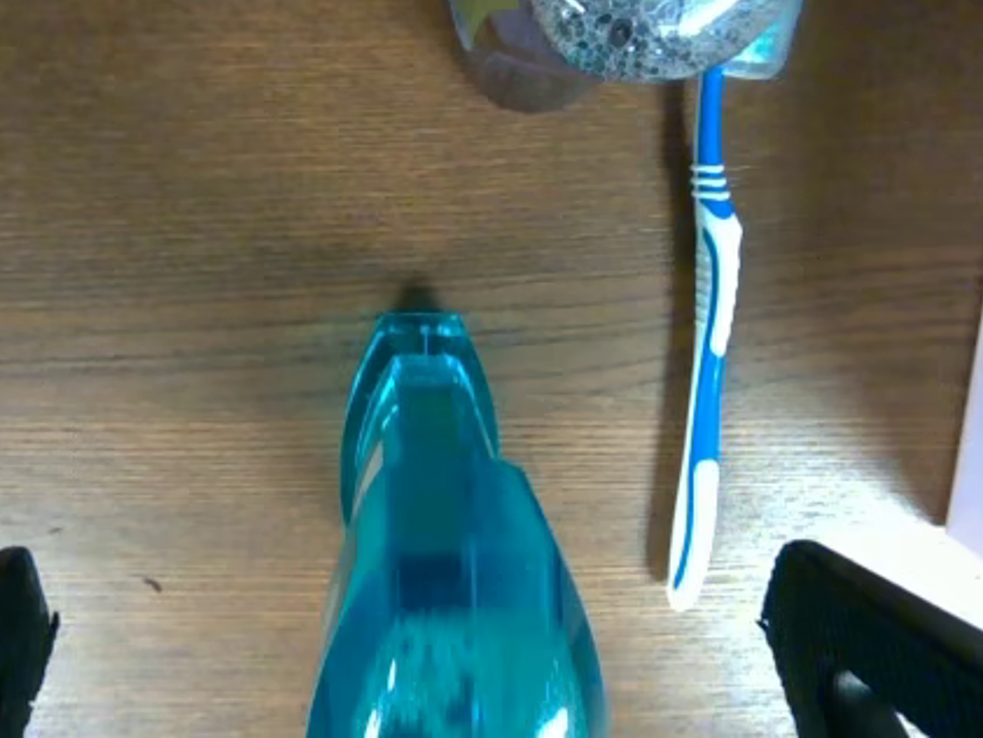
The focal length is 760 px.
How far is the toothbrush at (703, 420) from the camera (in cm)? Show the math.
True span ≈ 14.7 cm
Opposite edges: (693, 604), (723, 91)
Span in the image = √((723 - 693)² + (604 - 91)²) = 514 px
Distance = focal length × true span / span in the image = 760 × 14.7 / 514 = 21.7 cm
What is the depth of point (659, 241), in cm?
20.8
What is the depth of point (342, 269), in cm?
20.8
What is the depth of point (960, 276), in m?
0.211
